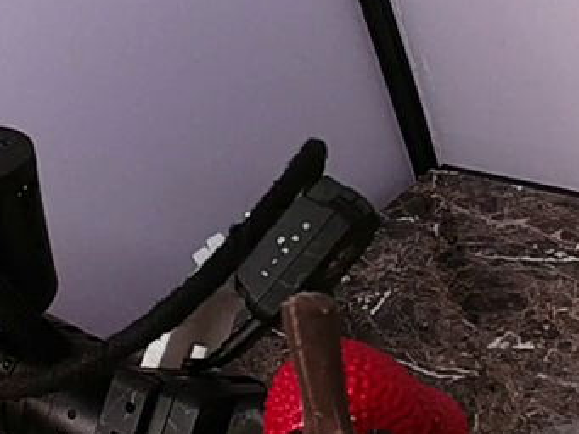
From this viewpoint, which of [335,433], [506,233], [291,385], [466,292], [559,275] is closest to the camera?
[335,433]

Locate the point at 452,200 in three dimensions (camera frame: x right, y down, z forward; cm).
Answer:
(21.1, -1.9, 73.4)

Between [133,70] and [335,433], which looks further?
[133,70]

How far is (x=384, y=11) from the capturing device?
29.66 inches

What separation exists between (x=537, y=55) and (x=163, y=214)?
1.547ft

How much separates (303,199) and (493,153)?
63.7 centimetres

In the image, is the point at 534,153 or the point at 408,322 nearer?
the point at 408,322

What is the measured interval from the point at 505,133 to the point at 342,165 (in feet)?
0.75

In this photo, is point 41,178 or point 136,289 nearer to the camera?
point 41,178

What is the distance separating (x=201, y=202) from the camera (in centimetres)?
68.4

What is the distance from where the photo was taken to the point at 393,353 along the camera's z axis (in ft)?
1.83

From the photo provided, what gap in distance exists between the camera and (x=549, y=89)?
62.7cm

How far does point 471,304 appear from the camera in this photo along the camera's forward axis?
0.57 m

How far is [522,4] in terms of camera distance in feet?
1.93

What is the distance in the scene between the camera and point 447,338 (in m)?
0.55

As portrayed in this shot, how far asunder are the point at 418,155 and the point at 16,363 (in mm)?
740

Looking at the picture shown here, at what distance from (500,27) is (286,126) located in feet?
0.96

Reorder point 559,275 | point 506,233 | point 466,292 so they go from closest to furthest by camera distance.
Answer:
point 559,275, point 466,292, point 506,233

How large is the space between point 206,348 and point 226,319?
0.49 inches

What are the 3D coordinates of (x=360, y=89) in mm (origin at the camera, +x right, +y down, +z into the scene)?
(99, -178, 793)

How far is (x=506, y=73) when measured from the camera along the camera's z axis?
0.67 metres

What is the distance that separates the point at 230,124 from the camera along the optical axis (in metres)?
0.69

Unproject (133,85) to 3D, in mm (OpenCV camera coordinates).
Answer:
(-172, -140, 608)
